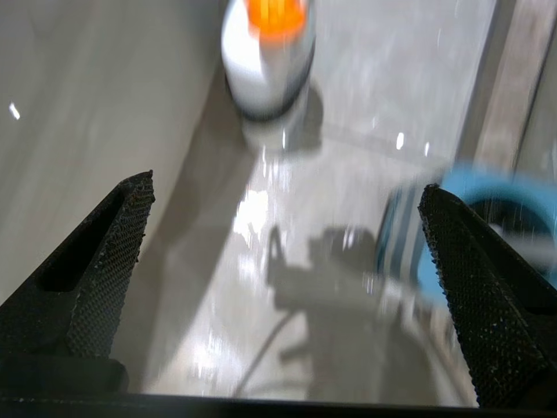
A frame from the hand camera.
Check whether the distance from the camera to the orange-capped white bottle exceeds 410 millimetres. Yes or no? No
